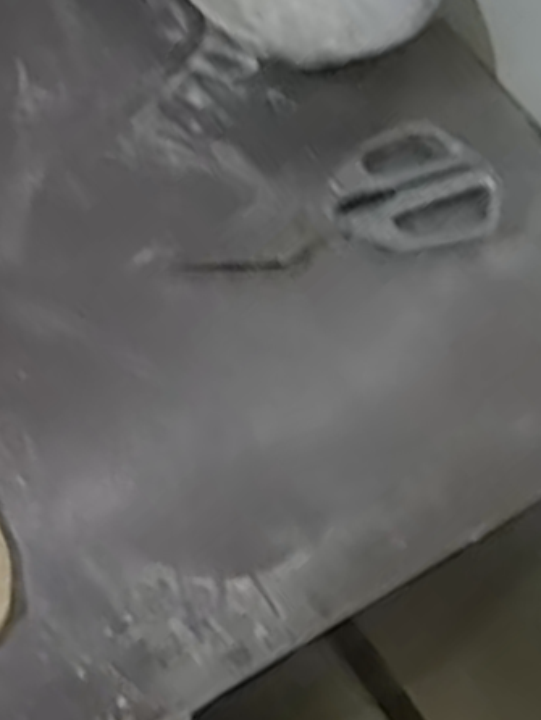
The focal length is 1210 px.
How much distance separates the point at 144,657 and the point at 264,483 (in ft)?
0.405

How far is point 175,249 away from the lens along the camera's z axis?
2.479 feet

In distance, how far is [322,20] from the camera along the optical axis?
844mm

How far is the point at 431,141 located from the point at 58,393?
0.302 m

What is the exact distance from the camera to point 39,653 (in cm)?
61.2

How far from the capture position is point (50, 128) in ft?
2.608

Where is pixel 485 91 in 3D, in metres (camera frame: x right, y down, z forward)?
(0.139, -0.176, 0.838)

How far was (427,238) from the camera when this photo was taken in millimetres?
786

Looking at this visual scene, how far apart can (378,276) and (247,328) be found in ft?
0.297

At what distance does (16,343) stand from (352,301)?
206 mm

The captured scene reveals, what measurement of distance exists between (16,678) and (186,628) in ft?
0.306

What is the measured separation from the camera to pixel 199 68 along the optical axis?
0.840 m

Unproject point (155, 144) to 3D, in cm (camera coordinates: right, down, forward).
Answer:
(-7.6, -14.1, 80.4)

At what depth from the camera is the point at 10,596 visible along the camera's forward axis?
24.61 inches

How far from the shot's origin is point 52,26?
0.843 meters

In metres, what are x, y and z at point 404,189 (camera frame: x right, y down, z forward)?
(0.084, -0.108, 0.801)

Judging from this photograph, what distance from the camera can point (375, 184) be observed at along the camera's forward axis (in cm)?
80.1

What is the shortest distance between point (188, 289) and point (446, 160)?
0.641 feet
